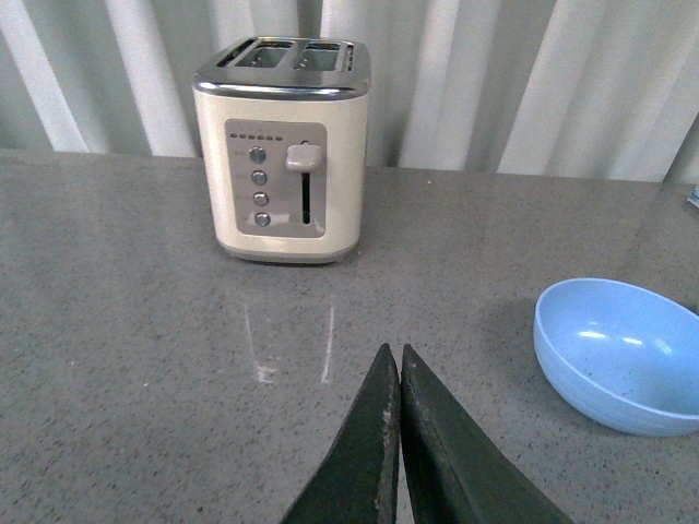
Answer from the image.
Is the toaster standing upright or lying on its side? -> The toaster is standing upright.
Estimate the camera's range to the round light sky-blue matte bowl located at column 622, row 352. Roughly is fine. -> 0.34 m
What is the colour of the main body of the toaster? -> Cream or off-white
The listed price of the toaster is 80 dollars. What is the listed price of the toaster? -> The listed price of the toaster is 80 dollars.
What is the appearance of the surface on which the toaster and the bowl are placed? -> They are placed on a grey, speckled surface with a slight sheen.
